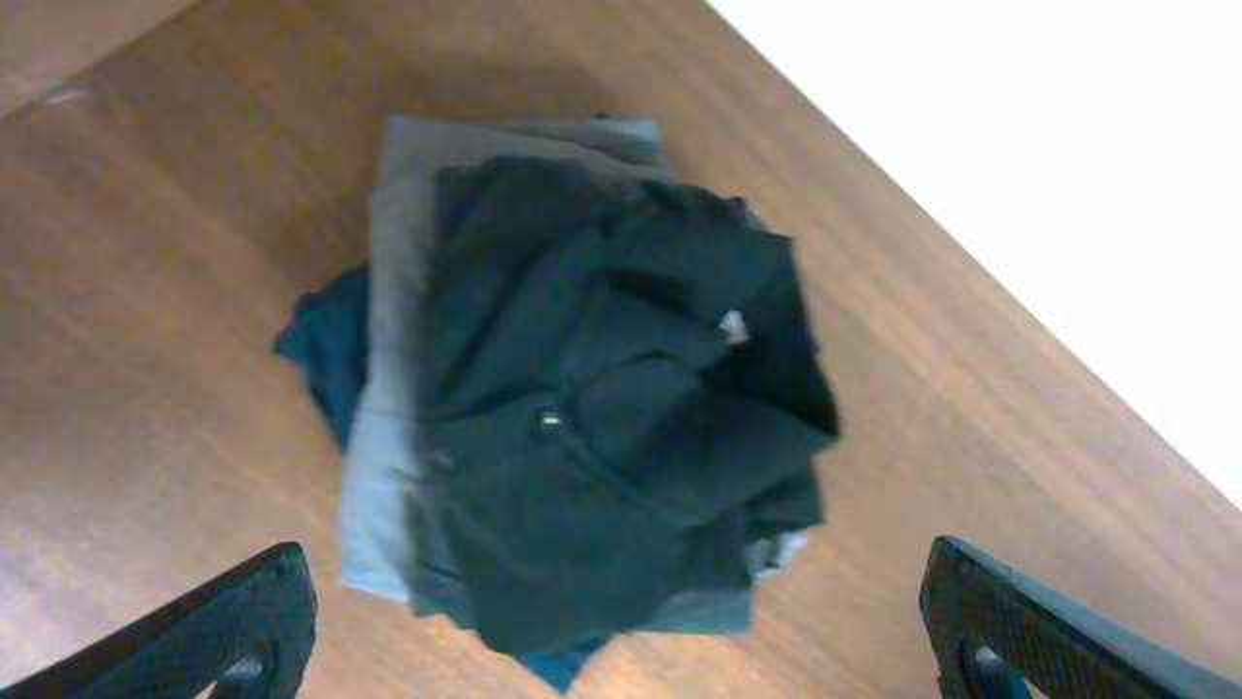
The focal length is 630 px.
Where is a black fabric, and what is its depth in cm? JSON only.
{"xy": [627, 433], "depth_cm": 29.2}
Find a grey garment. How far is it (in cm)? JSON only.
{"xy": [398, 565], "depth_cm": 29.4}
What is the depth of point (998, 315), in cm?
58.2
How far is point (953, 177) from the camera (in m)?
0.55
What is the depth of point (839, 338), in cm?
51.5
